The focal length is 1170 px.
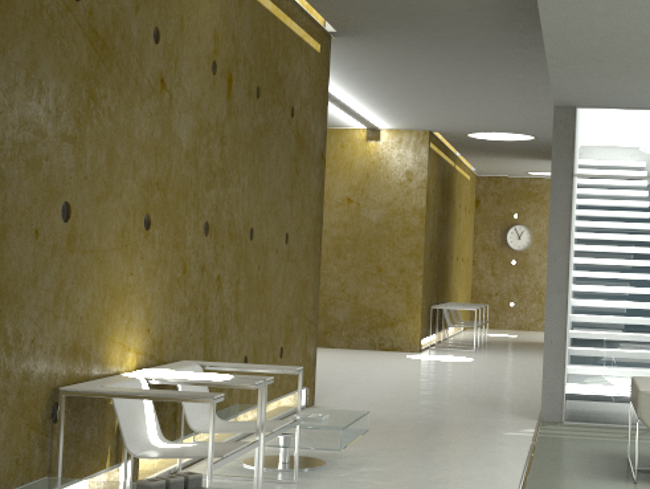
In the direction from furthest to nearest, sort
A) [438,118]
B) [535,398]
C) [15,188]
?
[438,118] > [535,398] > [15,188]

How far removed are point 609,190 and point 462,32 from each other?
1.85m

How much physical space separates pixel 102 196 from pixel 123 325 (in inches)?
28.5

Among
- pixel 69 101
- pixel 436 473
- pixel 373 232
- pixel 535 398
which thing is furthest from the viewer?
pixel 373 232

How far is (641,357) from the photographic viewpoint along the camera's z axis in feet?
31.9

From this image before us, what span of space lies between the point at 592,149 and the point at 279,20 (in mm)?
2914

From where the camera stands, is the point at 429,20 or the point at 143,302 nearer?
the point at 143,302

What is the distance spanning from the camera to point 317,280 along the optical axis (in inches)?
412

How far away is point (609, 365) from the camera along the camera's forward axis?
9.77 m

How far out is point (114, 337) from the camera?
6.04 m

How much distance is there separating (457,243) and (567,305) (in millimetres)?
12051

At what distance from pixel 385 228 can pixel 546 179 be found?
328 inches

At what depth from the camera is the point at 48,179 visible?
5.25 metres

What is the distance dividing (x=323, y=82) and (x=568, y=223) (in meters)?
2.48

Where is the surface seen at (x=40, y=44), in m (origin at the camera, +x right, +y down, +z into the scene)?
(-1.19, -0.85, 5.13)

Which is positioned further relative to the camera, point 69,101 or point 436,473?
point 436,473

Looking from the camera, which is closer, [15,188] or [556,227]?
[15,188]

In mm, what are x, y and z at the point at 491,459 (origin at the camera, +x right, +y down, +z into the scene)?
(1122, 1445, 7836)

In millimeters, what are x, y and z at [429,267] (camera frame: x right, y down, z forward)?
(1614, 347, 18050)

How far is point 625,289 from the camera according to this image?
384 inches

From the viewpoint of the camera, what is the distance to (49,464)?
17.7 ft

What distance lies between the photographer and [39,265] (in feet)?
17.1

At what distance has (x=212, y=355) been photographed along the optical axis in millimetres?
7614
